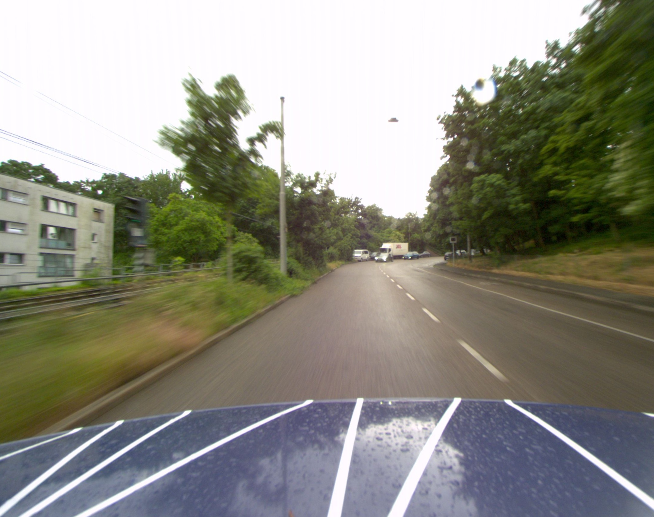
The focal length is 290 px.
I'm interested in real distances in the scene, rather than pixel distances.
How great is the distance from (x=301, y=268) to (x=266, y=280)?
246 inches

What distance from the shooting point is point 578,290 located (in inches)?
399

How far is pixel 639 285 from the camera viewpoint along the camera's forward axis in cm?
842

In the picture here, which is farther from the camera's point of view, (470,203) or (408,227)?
(408,227)

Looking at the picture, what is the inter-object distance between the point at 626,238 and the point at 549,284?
6.71 m

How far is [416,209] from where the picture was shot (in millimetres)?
71622

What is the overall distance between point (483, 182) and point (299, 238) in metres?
11.9

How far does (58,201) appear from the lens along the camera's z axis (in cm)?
3227

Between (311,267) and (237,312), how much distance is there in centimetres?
973

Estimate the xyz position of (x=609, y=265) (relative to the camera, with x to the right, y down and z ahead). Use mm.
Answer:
(11553, 300, 10445)

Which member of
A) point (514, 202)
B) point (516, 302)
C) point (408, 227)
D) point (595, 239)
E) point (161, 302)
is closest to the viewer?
point (161, 302)

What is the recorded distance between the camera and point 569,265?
1288 centimetres

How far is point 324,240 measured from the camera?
20.7 meters

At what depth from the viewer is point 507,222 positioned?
17636 mm

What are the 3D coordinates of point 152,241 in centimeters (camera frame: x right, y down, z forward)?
(-2224, -227, 4034)

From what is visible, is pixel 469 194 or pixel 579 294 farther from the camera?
pixel 469 194

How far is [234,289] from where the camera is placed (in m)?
8.69

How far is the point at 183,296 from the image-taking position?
725 centimetres

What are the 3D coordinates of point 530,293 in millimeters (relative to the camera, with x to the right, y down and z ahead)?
(8296, 1419, 10780)

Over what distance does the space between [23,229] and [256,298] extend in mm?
32619

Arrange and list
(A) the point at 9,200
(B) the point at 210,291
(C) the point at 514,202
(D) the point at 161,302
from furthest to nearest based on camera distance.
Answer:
(A) the point at 9,200 > (C) the point at 514,202 > (B) the point at 210,291 > (D) the point at 161,302

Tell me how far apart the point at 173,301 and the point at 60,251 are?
34504 millimetres

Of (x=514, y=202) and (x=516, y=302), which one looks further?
(x=514, y=202)
